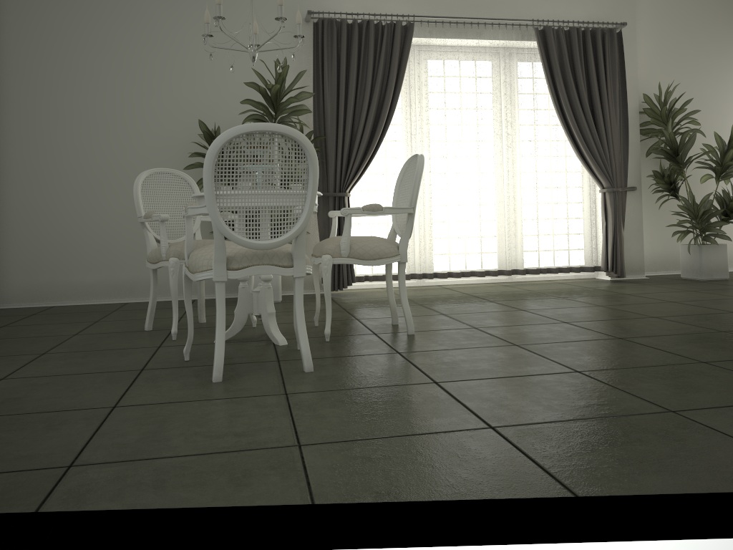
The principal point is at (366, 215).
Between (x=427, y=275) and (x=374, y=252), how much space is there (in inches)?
108

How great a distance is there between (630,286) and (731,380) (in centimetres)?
373

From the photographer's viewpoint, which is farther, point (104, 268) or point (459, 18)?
point (459, 18)

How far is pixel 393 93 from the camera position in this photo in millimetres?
6098

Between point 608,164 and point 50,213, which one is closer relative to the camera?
point 50,213

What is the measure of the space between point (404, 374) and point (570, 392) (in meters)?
0.68

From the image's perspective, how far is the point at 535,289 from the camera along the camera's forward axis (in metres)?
5.88

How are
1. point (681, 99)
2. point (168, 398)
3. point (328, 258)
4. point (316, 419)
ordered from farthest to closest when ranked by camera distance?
point (681, 99)
point (328, 258)
point (168, 398)
point (316, 419)

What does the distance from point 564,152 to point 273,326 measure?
13.6 ft

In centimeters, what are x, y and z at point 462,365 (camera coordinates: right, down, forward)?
(42, 66, 279)

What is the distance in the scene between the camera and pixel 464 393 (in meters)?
2.32

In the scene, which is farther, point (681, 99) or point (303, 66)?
point (681, 99)

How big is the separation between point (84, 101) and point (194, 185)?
6.76 ft

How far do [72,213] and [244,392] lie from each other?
3967 mm

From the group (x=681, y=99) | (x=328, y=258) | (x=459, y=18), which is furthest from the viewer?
(x=681, y=99)

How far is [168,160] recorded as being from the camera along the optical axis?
5.84 m

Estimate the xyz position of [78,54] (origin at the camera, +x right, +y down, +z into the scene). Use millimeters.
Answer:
(-2608, -1458, 5720)

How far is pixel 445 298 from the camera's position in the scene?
17.7ft

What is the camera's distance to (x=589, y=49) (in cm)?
638

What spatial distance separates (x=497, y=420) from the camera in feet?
6.54

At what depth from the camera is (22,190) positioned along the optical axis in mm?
5603

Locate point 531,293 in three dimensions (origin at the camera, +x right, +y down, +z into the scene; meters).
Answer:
(1.46, 0.69, 5.58)

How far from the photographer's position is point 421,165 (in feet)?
12.0
